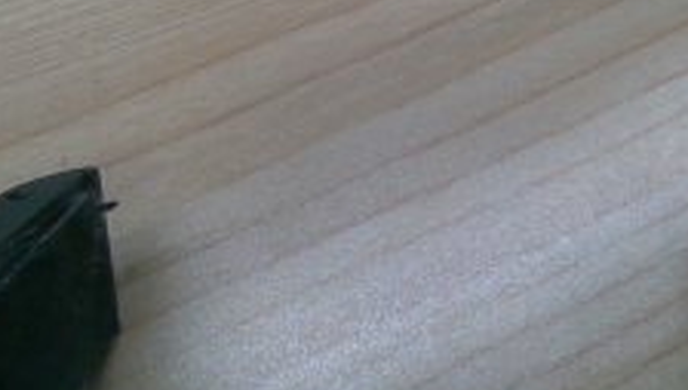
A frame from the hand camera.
Operator: Camera distance of the spot at pixel [403, 195]? [cm] Round it. Reply in plain English.
Robot: Its depth is about 10 centimeters.
Operator: What's the camera depth reading for the spot at pixel [520, 342]? [cm] Round it. Reply in plain English.
Robot: 9 centimeters, roughly.
Operator: Tell me how far it is between the spot at pixel [443, 136] and the spot at pixel [241, 330]. [cm] Round it. Reply in plain English.
Robot: Around 4 centimeters.
Operator: dist the spot at pixel [671, 50] to the spot at pixel [520, 342]? [cm] Round it. Reply in plain English.
Robot: That's roughly 6 centimeters.
Operator: Estimate depth: the spot at pixel [671, 253]. [cm] Round it. Reply in plain English.
Robot: Somewhere near 10 centimeters.
Operator: Is the spot at pixel [671, 50] nearer than 6 centimeters to the camera or not? Return a boolean.
Robot: false
